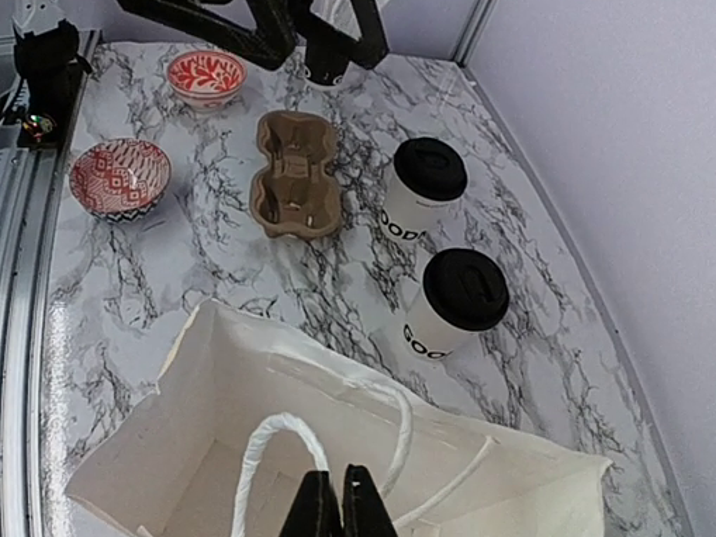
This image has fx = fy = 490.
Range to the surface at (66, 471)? 356 millimeters, roughly.
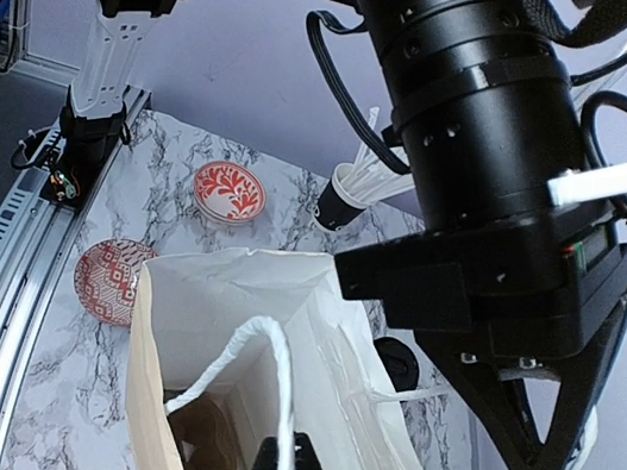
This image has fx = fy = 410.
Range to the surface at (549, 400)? 571 millimeters, roughly.
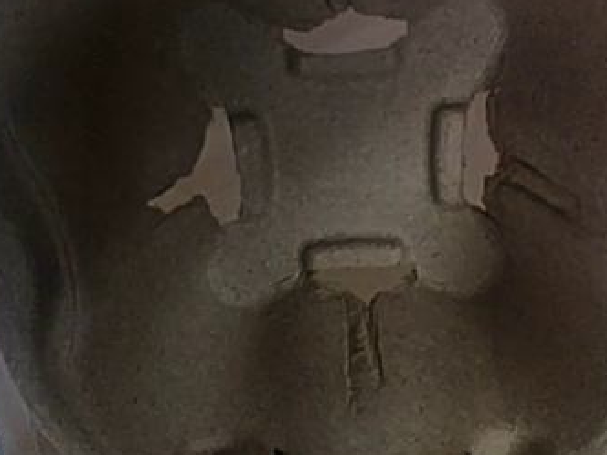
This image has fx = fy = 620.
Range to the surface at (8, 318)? 78 millimeters, roughly.
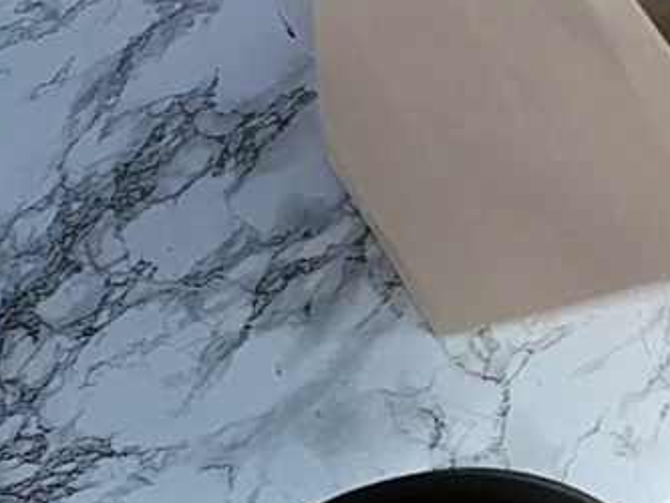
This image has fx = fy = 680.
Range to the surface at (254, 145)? 346 millimeters, roughly.
